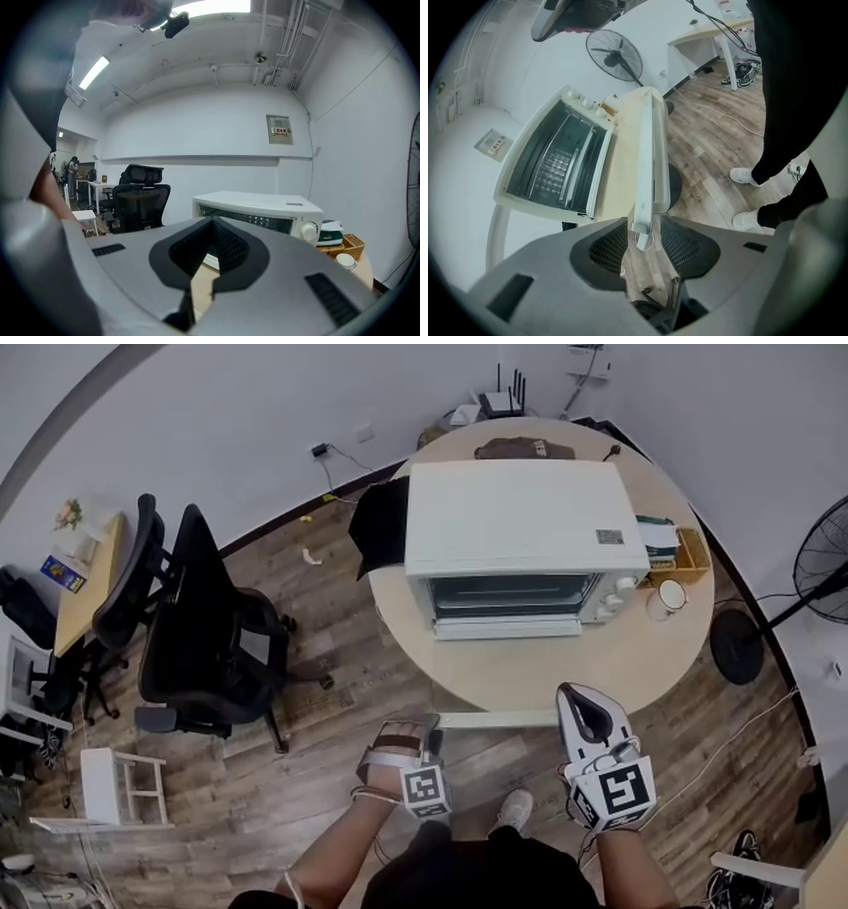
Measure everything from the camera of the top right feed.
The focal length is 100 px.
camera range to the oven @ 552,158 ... 387 millimeters
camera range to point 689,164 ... 932 millimeters
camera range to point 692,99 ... 1190 millimeters
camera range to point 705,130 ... 928 millimeters
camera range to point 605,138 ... 363 millimeters
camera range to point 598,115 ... 341 millimeters
